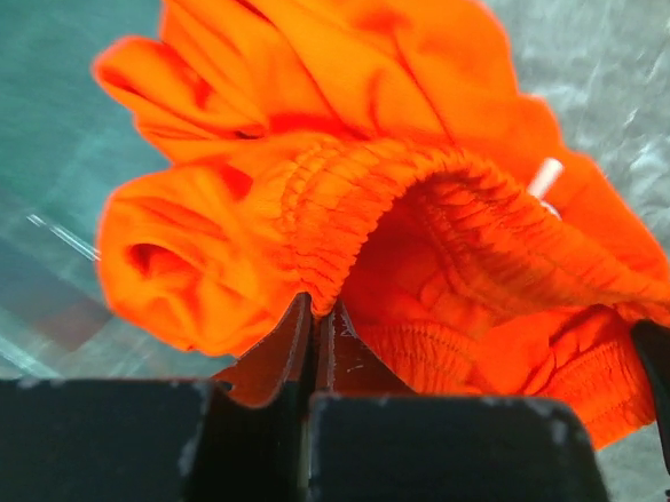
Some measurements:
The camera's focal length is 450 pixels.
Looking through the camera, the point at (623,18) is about 0.278 meters away.
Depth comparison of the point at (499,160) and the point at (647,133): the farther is the point at (647,133).
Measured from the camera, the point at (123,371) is 0.299 meters away.
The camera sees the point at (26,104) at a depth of 0.269 meters.
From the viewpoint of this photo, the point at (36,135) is 0.272 meters away.
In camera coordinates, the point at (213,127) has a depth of 0.237 meters.
